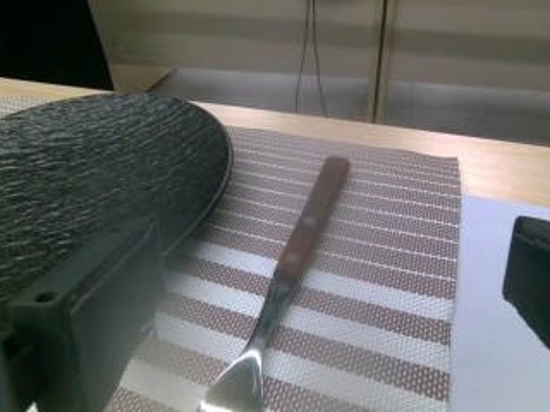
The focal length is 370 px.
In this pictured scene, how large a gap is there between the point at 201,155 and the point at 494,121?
1384 mm

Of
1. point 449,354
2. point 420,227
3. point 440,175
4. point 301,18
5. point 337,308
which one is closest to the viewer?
point 449,354

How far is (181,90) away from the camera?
1.49 m

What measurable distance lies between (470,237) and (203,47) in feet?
4.50

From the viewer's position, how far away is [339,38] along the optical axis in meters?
1.23

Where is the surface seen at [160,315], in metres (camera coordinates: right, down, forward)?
(-0.052, 0.050, 0.173)

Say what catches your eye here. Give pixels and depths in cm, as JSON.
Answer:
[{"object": "plate", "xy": [64, 189], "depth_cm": 23.7}, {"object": "fork", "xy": [294, 248], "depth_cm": 18.5}]

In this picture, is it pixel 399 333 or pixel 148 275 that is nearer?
pixel 148 275

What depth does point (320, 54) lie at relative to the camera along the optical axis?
127.9 cm

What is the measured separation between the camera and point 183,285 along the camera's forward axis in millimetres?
185

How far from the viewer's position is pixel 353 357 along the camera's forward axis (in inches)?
5.86

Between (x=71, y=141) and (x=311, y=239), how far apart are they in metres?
0.19

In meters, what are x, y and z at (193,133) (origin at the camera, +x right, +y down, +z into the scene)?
(-0.054, -0.049, 0.253)

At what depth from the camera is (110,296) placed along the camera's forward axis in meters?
0.07

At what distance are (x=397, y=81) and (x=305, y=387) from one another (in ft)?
4.27

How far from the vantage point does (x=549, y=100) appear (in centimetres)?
128.0

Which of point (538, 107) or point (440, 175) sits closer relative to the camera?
point (440, 175)

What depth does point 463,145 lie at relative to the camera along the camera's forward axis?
284 mm
